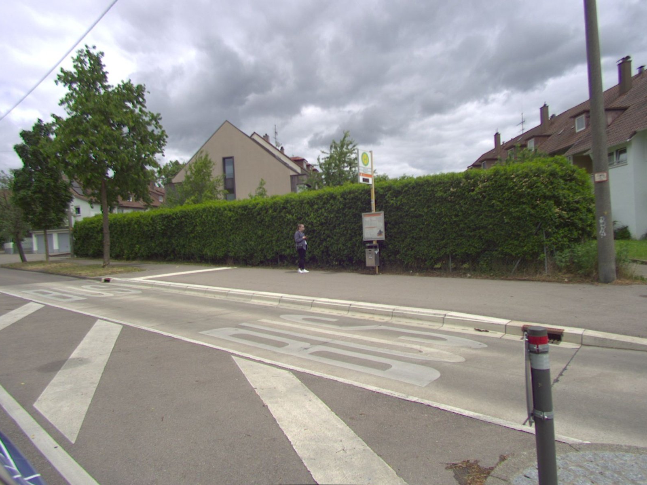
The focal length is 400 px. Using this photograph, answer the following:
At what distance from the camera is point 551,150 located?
3151 cm

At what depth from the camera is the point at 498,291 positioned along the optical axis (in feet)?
29.6

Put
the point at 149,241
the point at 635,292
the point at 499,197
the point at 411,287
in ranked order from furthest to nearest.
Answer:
the point at 149,241 > the point at 499,197 > the point at 411,287 > the point at 635,292

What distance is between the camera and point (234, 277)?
45.2ft

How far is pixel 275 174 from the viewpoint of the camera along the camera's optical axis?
3768cm

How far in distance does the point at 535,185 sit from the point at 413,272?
4251 mm

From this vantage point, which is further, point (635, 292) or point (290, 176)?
point (290, 176)

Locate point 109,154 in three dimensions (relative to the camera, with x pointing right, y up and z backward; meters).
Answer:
(-10.39, 4.16, -19.43)

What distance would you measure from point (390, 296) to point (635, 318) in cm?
426

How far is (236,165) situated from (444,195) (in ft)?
97.1

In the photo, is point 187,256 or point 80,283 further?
point 187,256

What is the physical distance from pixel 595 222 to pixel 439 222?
153 inches

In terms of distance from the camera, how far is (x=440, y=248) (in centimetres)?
1214

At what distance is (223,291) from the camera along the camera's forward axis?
10802mm

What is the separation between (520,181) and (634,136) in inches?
624

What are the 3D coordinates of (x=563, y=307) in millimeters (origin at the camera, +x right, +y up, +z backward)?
(4251, -1117, -7196)

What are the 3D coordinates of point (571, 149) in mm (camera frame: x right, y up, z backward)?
(18002, 6584, -29510)

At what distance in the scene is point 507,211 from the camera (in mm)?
10828

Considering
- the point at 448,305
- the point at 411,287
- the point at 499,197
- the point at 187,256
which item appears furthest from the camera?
the point at 187,256

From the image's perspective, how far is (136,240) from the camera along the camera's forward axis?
24.5 m

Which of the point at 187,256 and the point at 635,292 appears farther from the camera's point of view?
the point at 187,256

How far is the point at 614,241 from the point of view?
9171mm

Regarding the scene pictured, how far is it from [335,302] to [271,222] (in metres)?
8.73
